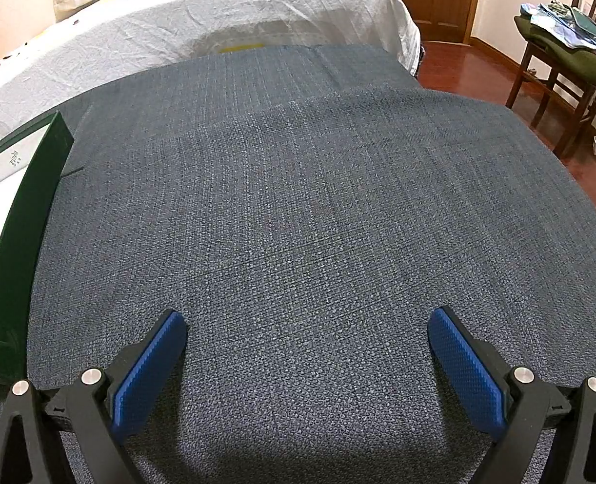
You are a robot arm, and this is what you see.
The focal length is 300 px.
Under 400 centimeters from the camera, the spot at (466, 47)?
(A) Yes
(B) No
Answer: A
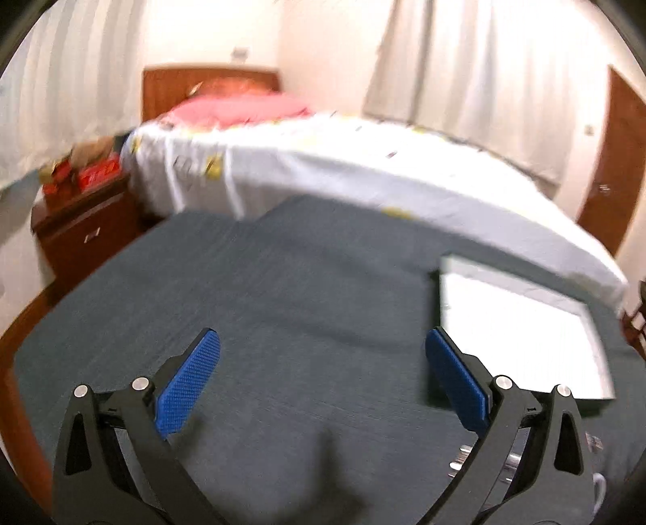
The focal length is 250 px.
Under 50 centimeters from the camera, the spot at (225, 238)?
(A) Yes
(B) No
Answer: A
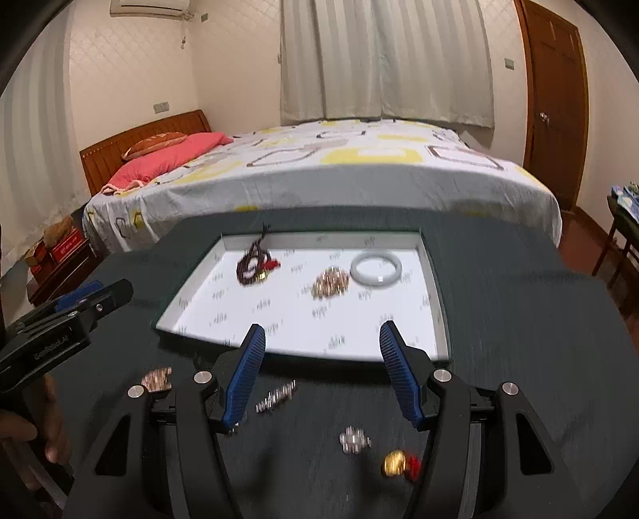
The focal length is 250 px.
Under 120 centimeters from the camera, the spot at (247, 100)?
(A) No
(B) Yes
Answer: A
